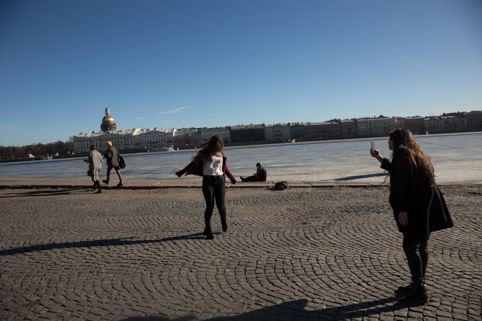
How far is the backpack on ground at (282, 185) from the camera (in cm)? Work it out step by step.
Endpoints: (273, 187), (289, 186)
Real size ≈ 34.9 cm
Apparent size = √((289 - 273)² + (187 - 186)²) = 16 px
Focal length ≈ 370 px
Distance from the camera = focal length × real size / apparent size = 370 × 34.9 / 16 = 807.1 cm
